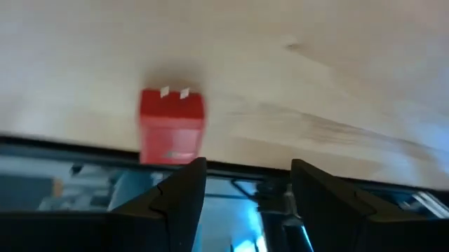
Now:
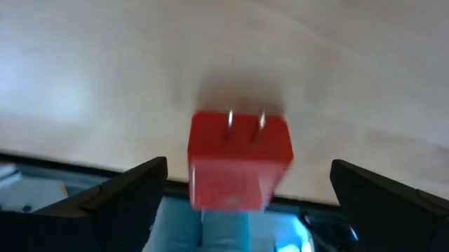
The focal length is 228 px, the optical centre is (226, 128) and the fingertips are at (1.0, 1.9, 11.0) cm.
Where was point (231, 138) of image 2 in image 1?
[167, 105]
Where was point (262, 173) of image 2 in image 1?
[188, 130]
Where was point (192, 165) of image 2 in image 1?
[143, 126]
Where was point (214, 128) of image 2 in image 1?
[155, 99]
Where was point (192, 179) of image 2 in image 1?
[143, 137]
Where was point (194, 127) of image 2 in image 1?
[141, 98]
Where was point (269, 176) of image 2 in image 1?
[193, 132]
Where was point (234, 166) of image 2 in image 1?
[170, 125]
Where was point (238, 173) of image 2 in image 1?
[173, 130]
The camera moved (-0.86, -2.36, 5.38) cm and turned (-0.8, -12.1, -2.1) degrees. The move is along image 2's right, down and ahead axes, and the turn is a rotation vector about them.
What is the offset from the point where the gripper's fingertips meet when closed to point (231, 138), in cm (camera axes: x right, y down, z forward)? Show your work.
Match in image 1: (167, 105)
Lens distortion: small
With the camera's turn undone = (167, 105) rotated by (0.8, 12.1, 2.1) degrees = (217, 101)
Shift in y = 101 - 138 = -37 px
Pixels from centre = 101 - 128 = -27 px
Depth = (focal length * move down - pixels from centre * move ahead) / shift = (228 * (-2.36) - (-27) * 5.38) / (-37) = (-538.08 - (-145.26)) / (-37) = -392.82 / (-37) = 10.6 cm
Right of the camera = (x - centre x) * depth / focal length = (231 - 226) * 10.6 / 228 = 0.2 cm
Down from the camera = (y - centre y) * depth / focal length = (138 - 128) * 10.6 / 228 = 0.5 cm
From the fingertips = (right, down, depth) - fingertips = (0.2, 0.5, 10.6) - (1.0, 1.9, 11.0) = (-0.8, -1.4, -0.4) cm
Between the fingers? maybe
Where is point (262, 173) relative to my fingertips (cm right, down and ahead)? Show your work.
Match in image 1: (188, 130)
Lens distortion: small
With the camera's turn undone = (188, 130) rotated by (0.8, 12.1, 2.1) degrees = (237, 126)
Shift in y = 126 - 173 = -47 px
Pixels from centre = 126 - 128 = -2 px
Depth = (focal length * move down - pixels from centre * move ahead) / shift = (228 * (-2.36) - (-2) * 5.38) / (-47) = (-538.08 - (-10.76)) / (-47) = -527.32 / (-47) = 11.2 cm
Right of the camera = (x - centre x) * depth / focal length = (262 - 226) * 11.2 / 228 = 1.8 cm
Down from the camera = (y - centre y) * depth / focal length = (173 - 128) * 11.2 / 228 = 2.2 cm
From the fingertips = (right, down, depth) - fingertips = (1.8, 2.2, 11.2) - (1.0, 1.9, 11.0) = (0.8, 0.3, 0.2) cm
Between the fingers? yes
